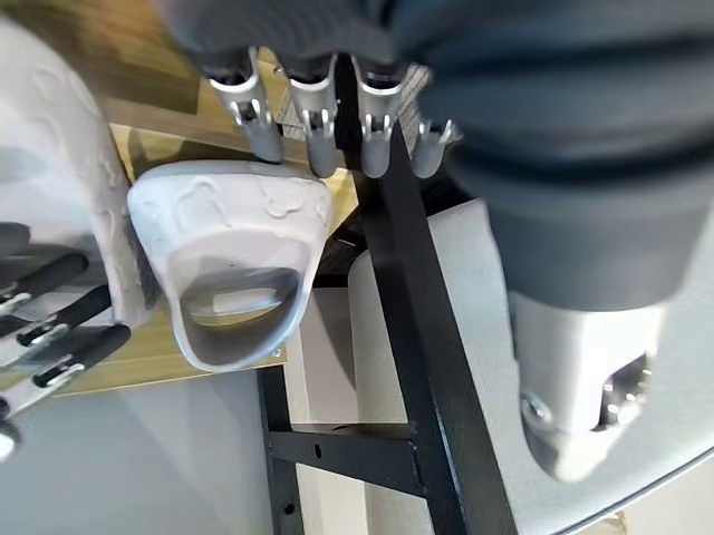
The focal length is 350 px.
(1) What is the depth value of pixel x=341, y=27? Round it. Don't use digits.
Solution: six centimetres
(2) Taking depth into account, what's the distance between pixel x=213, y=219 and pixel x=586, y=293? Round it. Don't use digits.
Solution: fifteen centimetres
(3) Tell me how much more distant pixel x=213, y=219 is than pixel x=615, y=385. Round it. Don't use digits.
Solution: eight centimetres
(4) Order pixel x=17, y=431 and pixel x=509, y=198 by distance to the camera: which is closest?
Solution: pixel x=509, y=198
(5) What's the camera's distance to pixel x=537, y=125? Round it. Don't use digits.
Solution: five centimetres
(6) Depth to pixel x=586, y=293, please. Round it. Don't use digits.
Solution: seven centimetres
